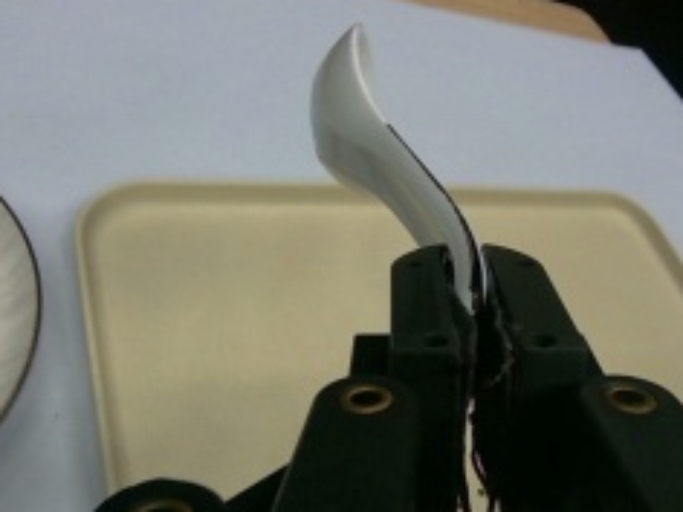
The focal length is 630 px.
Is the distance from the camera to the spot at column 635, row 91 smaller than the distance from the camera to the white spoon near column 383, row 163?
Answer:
no
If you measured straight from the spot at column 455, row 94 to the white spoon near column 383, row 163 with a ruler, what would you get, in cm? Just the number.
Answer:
36.4
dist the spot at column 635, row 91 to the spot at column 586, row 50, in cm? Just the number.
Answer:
6.3
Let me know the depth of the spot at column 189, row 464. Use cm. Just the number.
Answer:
23.8
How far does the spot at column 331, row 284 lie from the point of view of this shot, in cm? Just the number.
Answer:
31.4
